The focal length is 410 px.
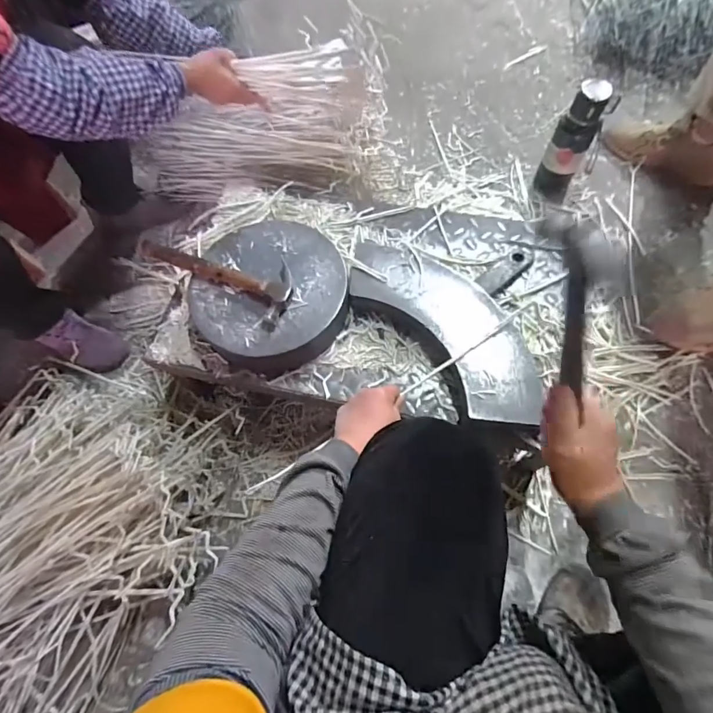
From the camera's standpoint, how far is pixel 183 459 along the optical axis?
0.703 metres

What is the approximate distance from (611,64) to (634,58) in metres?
0.070

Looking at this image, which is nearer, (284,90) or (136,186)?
(284,90)

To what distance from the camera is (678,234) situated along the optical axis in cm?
96.2

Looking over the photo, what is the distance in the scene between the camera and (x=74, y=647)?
0.639 meters

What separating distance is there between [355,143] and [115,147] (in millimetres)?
562

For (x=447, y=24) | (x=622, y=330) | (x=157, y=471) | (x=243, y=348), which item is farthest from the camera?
(x=447, y=24)

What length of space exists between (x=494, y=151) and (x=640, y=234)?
1.402 ft

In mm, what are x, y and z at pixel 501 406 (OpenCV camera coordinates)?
(205, 71, 577)

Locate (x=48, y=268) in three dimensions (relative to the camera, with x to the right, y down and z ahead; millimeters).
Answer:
(-776, -222, 1028)

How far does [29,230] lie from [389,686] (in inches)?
44.52

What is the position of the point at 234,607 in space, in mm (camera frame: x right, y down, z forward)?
(-98, 201, 326)

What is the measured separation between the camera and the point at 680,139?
3.159 feet

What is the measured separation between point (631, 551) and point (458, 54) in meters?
1.475

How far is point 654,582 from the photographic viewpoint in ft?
1.058

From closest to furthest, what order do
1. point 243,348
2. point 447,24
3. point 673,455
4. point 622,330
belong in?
1. point 243,348
2. point 673,455
3. point 622,330
4. point 447,24

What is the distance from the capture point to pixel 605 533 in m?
0.354

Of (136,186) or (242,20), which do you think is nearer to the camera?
(136,186)

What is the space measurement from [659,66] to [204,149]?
1.317 m

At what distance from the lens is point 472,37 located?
132.2cm

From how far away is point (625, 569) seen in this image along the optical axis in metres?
0.338

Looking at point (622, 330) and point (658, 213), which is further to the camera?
point (658, 213)

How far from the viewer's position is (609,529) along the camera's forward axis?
0.352 meters
